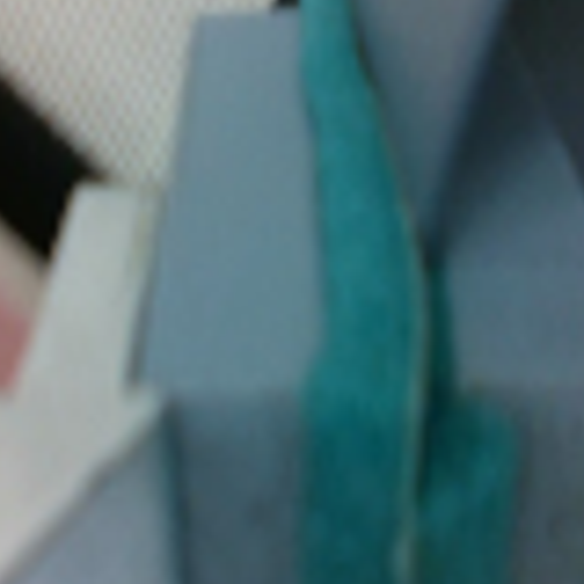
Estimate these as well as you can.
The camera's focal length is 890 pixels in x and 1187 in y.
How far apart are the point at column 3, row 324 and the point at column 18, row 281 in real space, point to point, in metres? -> 0.007
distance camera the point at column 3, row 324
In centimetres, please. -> 16.0
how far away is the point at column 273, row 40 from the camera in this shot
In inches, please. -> 3.4
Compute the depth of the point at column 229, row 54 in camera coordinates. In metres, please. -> 0.084
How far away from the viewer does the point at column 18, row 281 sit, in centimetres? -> 15.7
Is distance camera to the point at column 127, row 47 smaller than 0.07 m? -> No
